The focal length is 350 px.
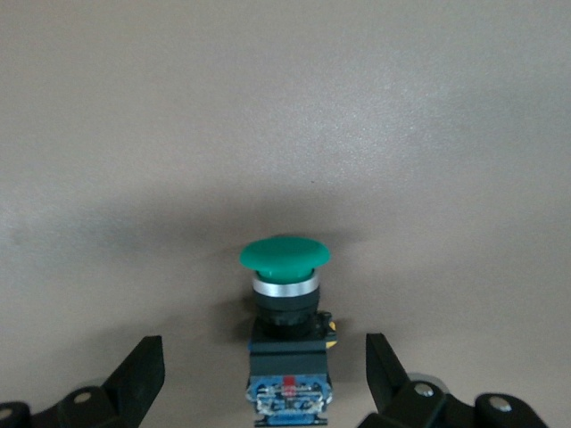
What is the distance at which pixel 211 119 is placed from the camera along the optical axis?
0.533 feet

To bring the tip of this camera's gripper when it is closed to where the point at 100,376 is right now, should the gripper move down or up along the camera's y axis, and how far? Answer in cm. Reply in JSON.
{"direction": "down", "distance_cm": 2.4}

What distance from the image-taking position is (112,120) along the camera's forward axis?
0.532 ft

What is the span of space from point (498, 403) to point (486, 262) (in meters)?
0.090

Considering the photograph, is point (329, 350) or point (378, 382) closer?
point (378, 382)

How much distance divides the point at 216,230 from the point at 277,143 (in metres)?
0.052

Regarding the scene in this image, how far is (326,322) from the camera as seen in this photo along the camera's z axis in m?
0.162

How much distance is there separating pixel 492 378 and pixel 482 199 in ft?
0.307

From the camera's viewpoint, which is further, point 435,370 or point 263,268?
point 435,370

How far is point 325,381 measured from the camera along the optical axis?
0.493 ft

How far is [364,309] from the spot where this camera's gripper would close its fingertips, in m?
0.052

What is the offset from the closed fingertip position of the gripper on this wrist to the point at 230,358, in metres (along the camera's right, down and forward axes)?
(-0.018, 0.014, 0.013)

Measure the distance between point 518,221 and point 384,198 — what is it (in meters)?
0.067

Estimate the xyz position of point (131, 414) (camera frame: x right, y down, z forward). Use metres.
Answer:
(-0.054, 0.068, 0.118)

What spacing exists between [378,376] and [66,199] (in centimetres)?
16.2

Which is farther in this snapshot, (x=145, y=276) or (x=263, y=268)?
(x=145, y=276)

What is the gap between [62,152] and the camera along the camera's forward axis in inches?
6.45

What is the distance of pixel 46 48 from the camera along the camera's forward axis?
6.24 inches

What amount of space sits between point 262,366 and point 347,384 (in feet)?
0.180

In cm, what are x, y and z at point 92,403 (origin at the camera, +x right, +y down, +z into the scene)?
(-5.8, 5.6, 10.1)

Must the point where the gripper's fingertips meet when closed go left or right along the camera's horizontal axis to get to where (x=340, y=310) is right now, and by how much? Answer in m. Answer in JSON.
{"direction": "right", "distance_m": 0.037}

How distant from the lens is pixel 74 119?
0.532ft

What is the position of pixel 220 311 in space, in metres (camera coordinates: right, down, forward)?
(-0.034, 0.049, 0.174)

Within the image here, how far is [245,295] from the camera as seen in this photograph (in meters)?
0.173

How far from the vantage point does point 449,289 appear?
172mm
